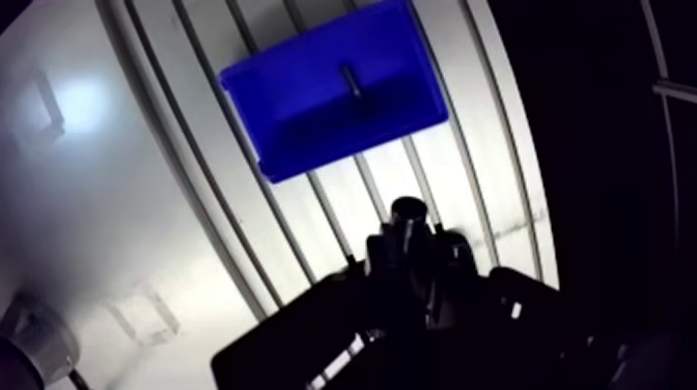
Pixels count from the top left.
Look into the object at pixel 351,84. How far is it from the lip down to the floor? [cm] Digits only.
7
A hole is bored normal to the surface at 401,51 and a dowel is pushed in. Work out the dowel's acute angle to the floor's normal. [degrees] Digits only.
3
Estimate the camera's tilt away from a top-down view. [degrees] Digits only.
21
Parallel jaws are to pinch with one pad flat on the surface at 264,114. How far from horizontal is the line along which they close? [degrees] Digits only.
31
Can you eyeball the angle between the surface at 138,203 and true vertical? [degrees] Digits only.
90
